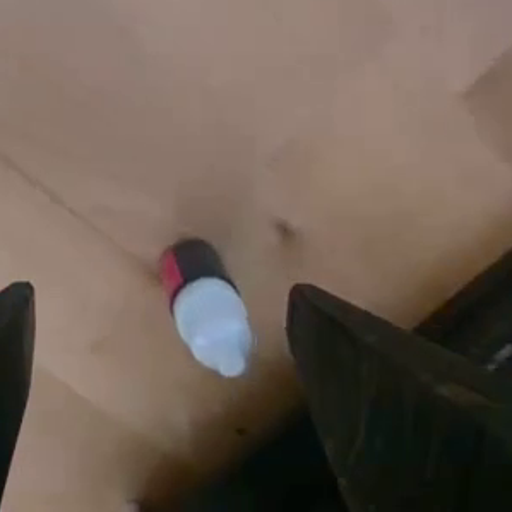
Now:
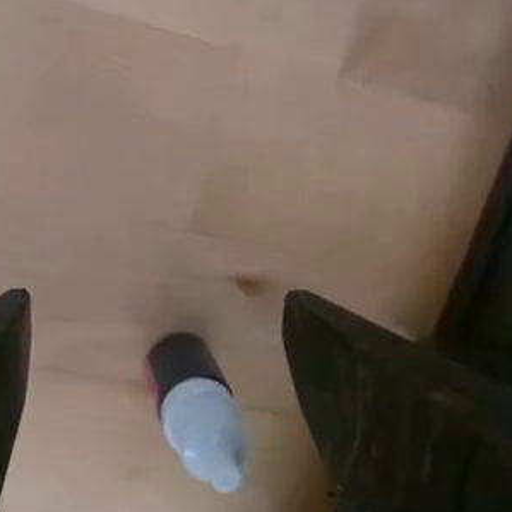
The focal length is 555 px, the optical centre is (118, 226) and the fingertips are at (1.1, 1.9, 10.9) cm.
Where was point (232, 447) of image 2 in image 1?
[237, 343]
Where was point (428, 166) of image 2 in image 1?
[473, 210]
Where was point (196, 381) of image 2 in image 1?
[217, 280]
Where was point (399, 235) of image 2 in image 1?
[420, 251]
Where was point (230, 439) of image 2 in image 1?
[239, 338]
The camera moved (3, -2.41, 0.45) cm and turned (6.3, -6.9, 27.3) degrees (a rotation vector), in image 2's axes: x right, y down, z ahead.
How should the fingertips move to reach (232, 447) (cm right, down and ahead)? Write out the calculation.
Match in image 1: (237, 343)
Lens distortion: small
With the camera's turn undone = (237, 343) rotated by (-6.3, 6.9, -27.3) degrees = (369, 323)
Shift in x = 369 − 232 = 137 px
Pixels from centre = 369 − 118 = 251 px
Depth = (focal length × move right − pixels from centre × move ahead) / shift = (555 × 3 − 251 × 0.45) / 137 = (1665 − 112.95) / 137 = 1552.05 / 137 = 11.3 cm
Right of the camera = (x − centre x) × depth / focal length = (232 − 118) × 11.3 / 555 = 2.3 cm
Down from the camera = (y − centre y) × depth / focal length = (447 − 226) × 11.3 / 555 = 4.5 cm
Offset = (right, down, depth) − fingertips = (2.3, 4.5, 11.3) − (1.1, 1.9, 10.9) = (1.2, 2.6, 0.4) cm
Is that point where the fingertips would close? no
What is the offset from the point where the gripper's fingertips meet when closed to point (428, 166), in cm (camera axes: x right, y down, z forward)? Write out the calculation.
Match in image 1: (473, 210)
Lens distortion: small
With the camera's turn undone = (473, 210) rotated by (-6.3, 6.9, -27.3) degrees = (530, 81)
Shift in x = 530 − 428 = 102 px
Pixels from centre = 530 − 118 = 412 px
Depth = (focal length × move right − pixels from centre × move ahead) / shift = (555 × 3 − 412 × 0.45) / 102 = (1665 − 185.4) / 102 = 1479.6 / 102 = 14.5 cm
Right of the camera = (x − centre x) × depth / focal length = (428 − 118) × 14.5 / 555 = 8.1 cm
Down from the camera = (y − centre y) × depth / focal length = (166 − 226) × 14.5 / 555 = -1.6 cm
Offset = (right, down, depth) − fingertips = (8.1, -1.6, 14.5) − (1.1, 1.9, 10.9) = (7.0, -3.5, 3.6) cm
Is that point where the fingertips would close? no
